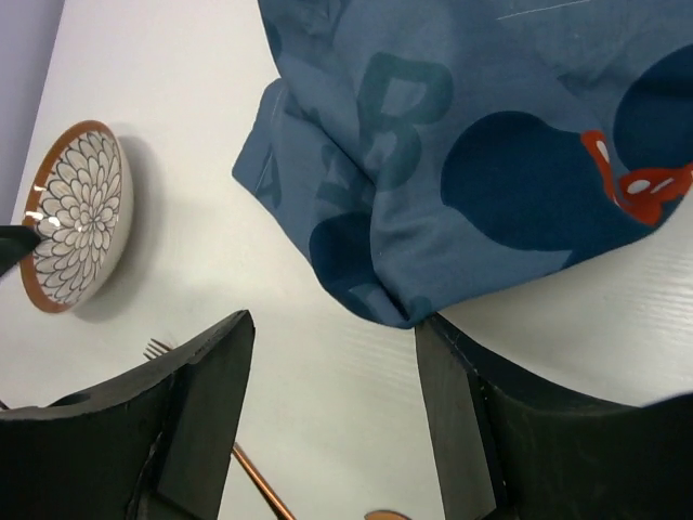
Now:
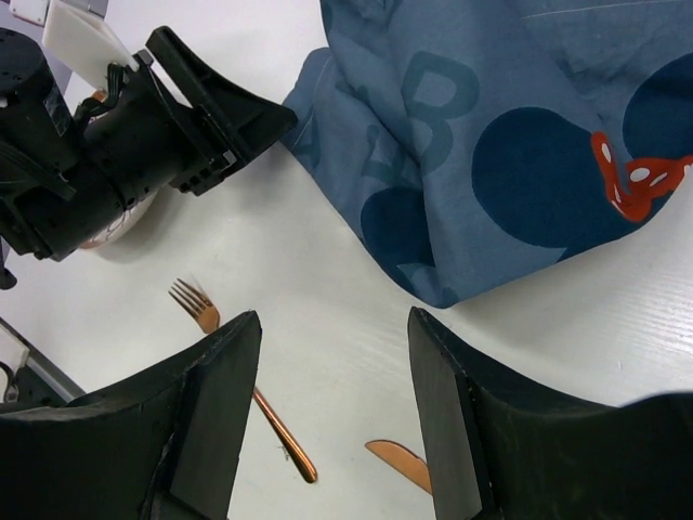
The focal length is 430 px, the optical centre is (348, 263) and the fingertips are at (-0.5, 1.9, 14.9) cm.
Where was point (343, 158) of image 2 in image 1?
[303, 190]
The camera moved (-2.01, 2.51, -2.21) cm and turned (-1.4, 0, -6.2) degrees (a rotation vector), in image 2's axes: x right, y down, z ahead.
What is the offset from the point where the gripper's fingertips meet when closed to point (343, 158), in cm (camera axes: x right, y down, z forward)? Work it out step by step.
Match in image 1: (303, 190)
Lens distortion: small
With the camera's turn undone = (303, 190) rotated by (1.4, 0, 6.2) degrees = (312, 175)
Disparity in x = 312 − 343 = -31 px
Pixels from centre = 312 − 348 = -36 px
Depth = (focal length × move right − pixels from centre × move ahead) ÷ disparity = (430 × (-2.01) − (-36) × (-2.21)) ÷ (-31) = (-864.3 − 79.56) ÷ (-31) = -943.86 ÷ (-31) = 30.4 cm
Right of the camera = (x − centre x) × depth ÷ focal length = (343 − 348) × 30.4 ÷ 430 = -0.4 cm
Down from the camera = (y − centre y) × depth ÷ focal length = (158 − 263) × 30.4 ÷ 430 = -7.4 cm
From the fingertips = (right, down, depth) − fingertips = (-0.4, -7.4, 30.4) − (-0.5, 1.9, 14.9) = (0.1, -9.3, 15.5) cm
Between the fingers? no
